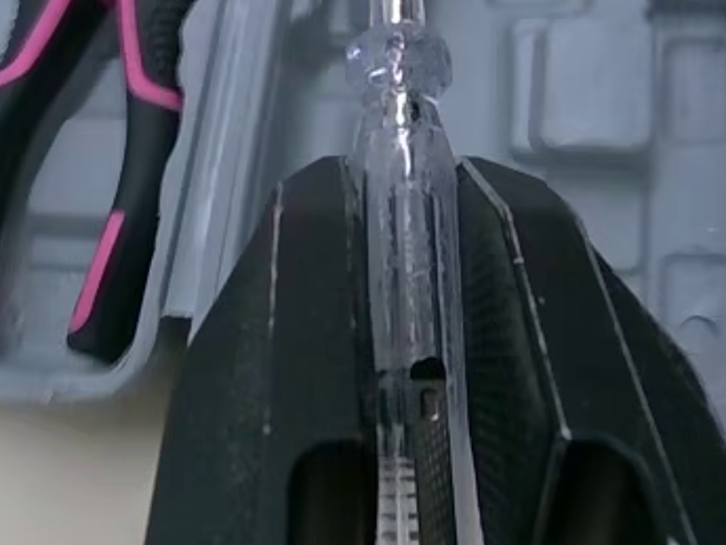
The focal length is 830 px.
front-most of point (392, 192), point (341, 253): point (341, 253)
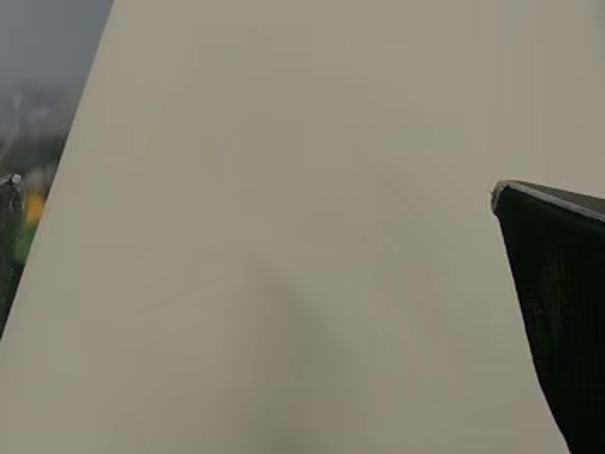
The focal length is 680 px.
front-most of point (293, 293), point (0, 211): point (0, 211)
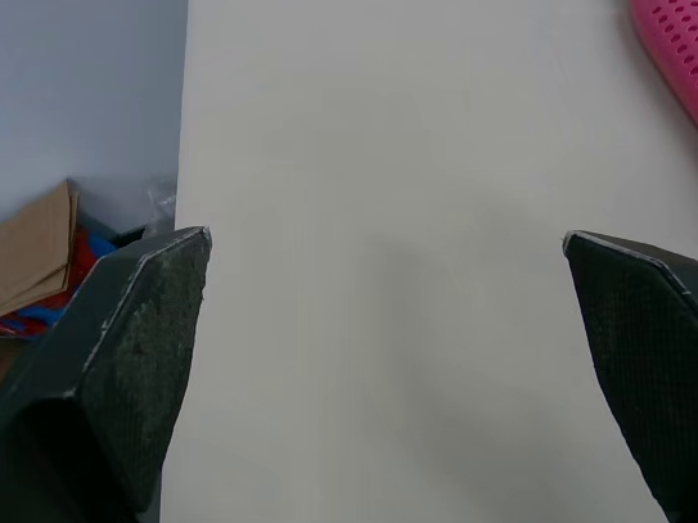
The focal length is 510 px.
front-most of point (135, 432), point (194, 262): point (135, 432)
